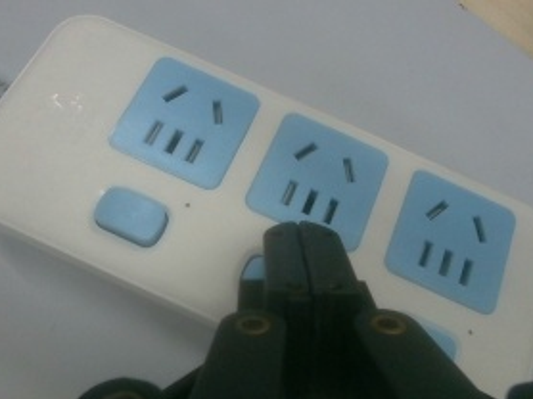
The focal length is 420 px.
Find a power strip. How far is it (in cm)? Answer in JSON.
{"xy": [137, 160], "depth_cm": 11.6}
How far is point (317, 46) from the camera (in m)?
0.171
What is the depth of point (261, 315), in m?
0.074
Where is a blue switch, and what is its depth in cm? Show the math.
Location: (129, 213)
Edges: (100, 202), (163, 230)
Apparent size = √((163 − 100)² + (230 − 202)²) = 69 px
True size ≈ 1.8 cm
Depth = focal length × true size / apparent size = 420 × 1.8 / 69 = 11.0 cm
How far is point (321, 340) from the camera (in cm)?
7.7
